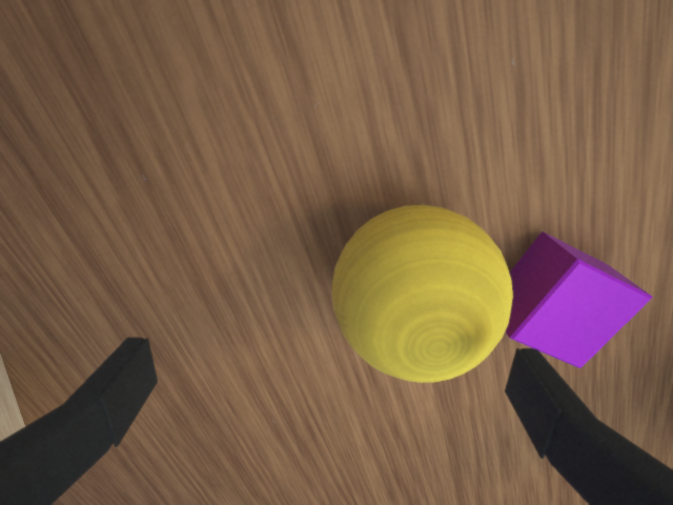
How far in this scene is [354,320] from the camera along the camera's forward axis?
124 mm

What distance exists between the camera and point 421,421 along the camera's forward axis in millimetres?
224

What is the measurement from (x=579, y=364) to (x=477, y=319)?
0.287ft

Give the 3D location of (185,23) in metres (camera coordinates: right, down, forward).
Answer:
(-0.055, -0.083, 0.135)

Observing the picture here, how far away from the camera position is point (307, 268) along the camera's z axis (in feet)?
0.585

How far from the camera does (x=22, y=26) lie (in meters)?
0.135

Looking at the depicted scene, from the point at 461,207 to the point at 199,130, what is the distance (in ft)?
0.379

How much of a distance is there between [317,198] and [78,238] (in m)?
0.113

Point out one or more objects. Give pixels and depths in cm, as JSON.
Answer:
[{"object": "block", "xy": [569, 301], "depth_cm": 15.0}, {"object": "ball", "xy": [422, 294], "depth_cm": 11.2}]

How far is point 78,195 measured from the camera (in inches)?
6.41

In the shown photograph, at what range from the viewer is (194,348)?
20.0 cm

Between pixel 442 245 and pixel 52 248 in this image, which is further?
pixel 52 248

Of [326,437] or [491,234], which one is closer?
[491,234]

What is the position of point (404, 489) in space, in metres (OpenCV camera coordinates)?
(0.046, 0.161, 0.253)

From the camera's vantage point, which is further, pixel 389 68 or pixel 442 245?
pixel 389 68

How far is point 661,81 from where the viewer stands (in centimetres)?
14.2

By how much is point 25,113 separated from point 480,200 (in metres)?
0.190

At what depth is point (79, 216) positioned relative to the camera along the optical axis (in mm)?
167
